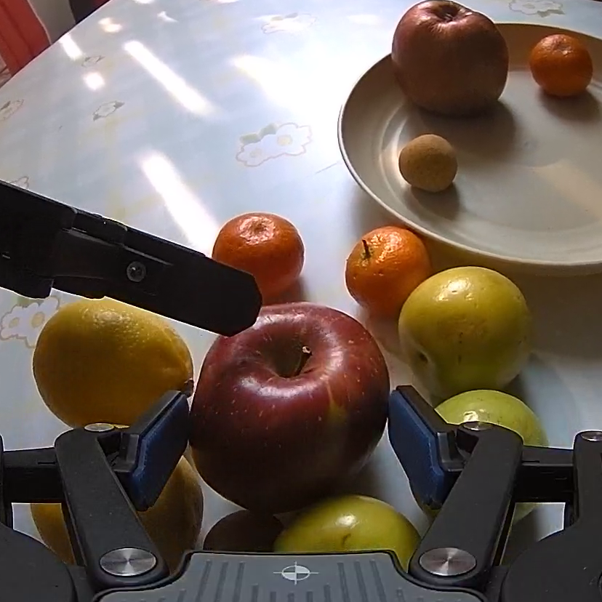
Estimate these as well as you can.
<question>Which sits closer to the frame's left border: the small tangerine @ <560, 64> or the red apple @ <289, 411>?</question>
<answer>the red apple</answer>
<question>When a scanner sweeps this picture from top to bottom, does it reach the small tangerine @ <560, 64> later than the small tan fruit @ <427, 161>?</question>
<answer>no</answer>
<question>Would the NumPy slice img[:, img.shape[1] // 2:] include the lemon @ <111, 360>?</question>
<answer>no</answer>
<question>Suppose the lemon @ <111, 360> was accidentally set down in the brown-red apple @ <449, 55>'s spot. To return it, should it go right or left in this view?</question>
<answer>left</answer>
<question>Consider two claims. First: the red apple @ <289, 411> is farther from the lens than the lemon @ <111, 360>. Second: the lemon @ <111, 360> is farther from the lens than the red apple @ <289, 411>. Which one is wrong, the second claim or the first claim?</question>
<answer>the first claim</answer>
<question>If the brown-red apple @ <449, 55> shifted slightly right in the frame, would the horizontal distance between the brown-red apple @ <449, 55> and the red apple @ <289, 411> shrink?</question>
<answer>no</answer>
